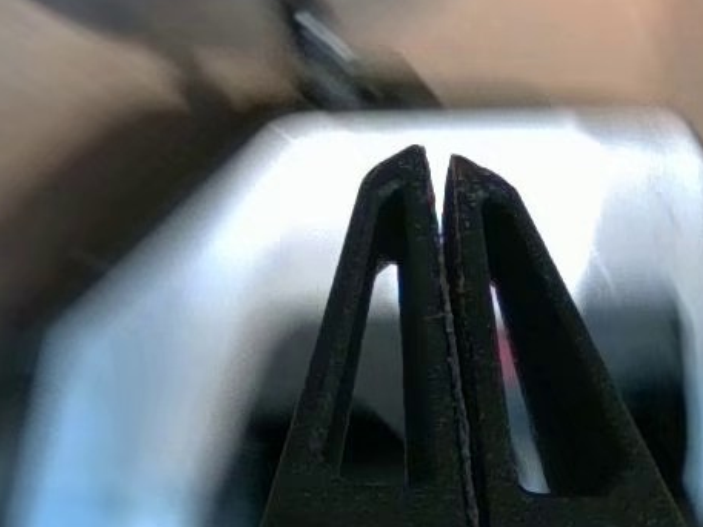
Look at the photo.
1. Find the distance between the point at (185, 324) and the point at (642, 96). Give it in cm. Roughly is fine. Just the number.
54
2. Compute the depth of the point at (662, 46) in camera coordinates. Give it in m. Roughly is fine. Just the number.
0.87
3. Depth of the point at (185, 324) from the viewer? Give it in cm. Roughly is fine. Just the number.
48
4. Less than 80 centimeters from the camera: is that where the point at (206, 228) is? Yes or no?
yes
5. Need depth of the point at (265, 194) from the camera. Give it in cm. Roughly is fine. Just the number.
47
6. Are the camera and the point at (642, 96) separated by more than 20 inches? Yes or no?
yes
